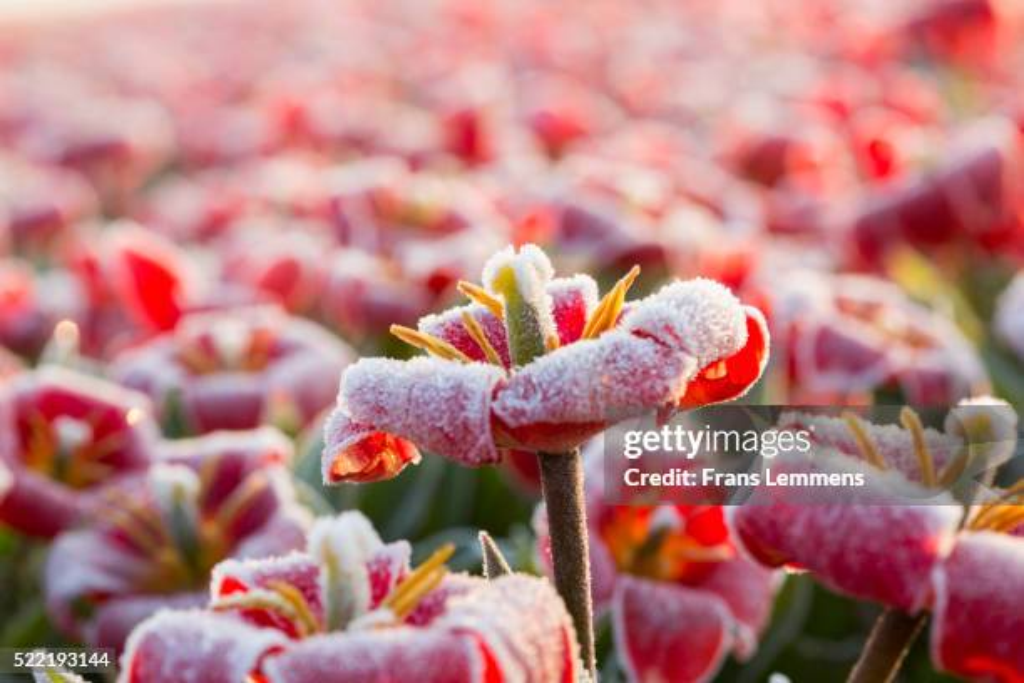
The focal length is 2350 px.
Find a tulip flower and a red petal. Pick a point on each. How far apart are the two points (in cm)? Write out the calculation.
Tulip flower: pixel (541, 385), depth ~ 39.8 cm
Red petal: pixel (849, 533), depth ~ 43.6 cm
Offset in the image plane ~ 6.4 cm
Depth offset = 43.6 - 39.8 = 3.8 cm
Distance = sqrt(offset in the image plane**2 + depth offset**2) = sqrt(6.4**2 + 3.8**2) = 7.4 cm
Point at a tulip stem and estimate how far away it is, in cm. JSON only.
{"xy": [569, 543], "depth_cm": 42.2}
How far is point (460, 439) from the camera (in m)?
0.401
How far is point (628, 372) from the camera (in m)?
0.395
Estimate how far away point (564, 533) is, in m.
0.422
